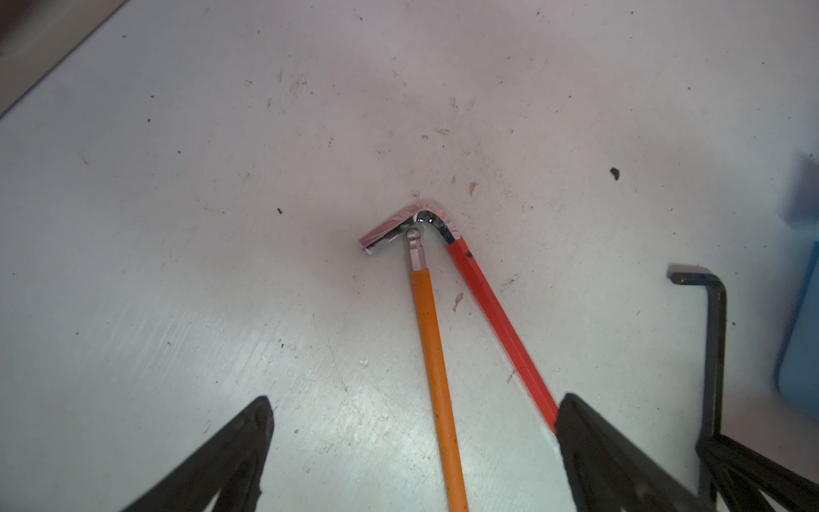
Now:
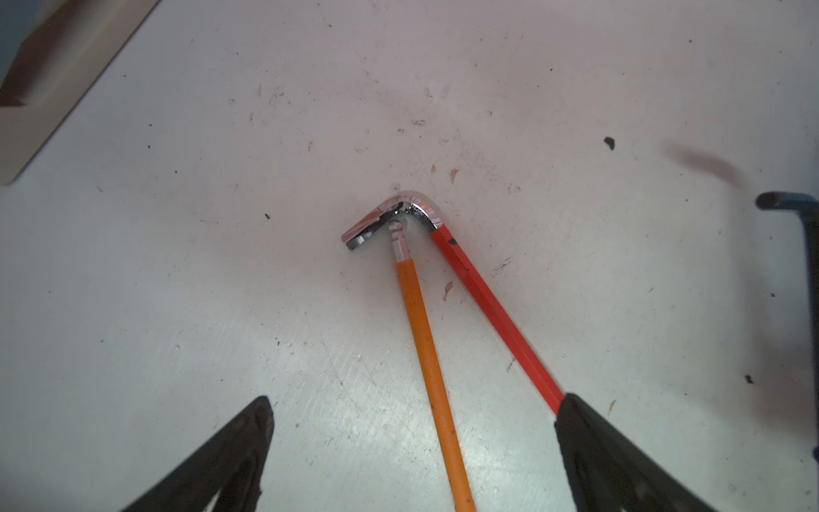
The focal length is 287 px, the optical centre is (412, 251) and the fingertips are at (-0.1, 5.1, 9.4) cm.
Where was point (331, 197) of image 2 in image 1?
[349, 197]
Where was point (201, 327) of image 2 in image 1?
[197, 325]
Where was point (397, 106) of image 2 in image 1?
[423, 112]
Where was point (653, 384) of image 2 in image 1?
[633, 399]
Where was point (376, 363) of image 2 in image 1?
[383, 370]
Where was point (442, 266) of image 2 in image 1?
[454, 277]
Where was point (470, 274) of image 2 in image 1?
[482, 287]
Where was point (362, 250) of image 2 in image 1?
[377, 255]
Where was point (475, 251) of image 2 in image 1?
[487, 265]
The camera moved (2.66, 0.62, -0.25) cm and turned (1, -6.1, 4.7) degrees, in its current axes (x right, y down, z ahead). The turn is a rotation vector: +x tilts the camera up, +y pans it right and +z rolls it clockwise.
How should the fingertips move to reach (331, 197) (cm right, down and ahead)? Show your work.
Match in image 1: (349, 197)
Lens distortion: small
Without the rotation = (349, 197) rotated by (-1, 6.1, -4.7) degrees = (377, 207)
Parallax in x = 377 - 331 = 46 px
Pixels from centre = 377 - 412 = -35 px
Depth = (focal length · move right - pixels from centre · move ahead) / parallax = (287 · 2.66 - (-35) · (-0.25)) / 46 = (763.42 - 8.75) / 46 = 754.67 / 46 = 16.4 cm
Right of the camera ≈ -4.6 cm
Down from the camera ≈ -2.9 cm
Offset = (right, down, depth) - fingertips = (-4.6, -2.9, 16.4) - (-0.1, 5.1, 9.4) = (-4.5, -8.0, 7.0) cm
Between the fingers? no
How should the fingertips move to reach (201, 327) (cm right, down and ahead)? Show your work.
Match in image 1: (197, 325)
Lens distortion: small
Without the rotation = (197, 325) rotated by (-1, 6.1, -4.7) degrees = (247, 340)
Parallax in x = 247 - 201 = 46 px
Pixels from centre = 247 - 412 = -165 px
Depth = (focal length · move right - pixels from centre · move ahead) / parallax = (287 · 2.66 - (-165) · (-0.25)) / 46 = (763.42 - 41.25) / 46 = 722.17 / 46 = 15.7 cm
Right of the camera ≈ -11.6 cm
Down from the camera ≈ 3.9 cm
Offset = (right, down, depth) - fingertips = (-11.6, 3.9, 15.7) - (-0.1, 5.1, 9.4) = (-11.5, -1.2, 6.3) cm
Between the fingers? no
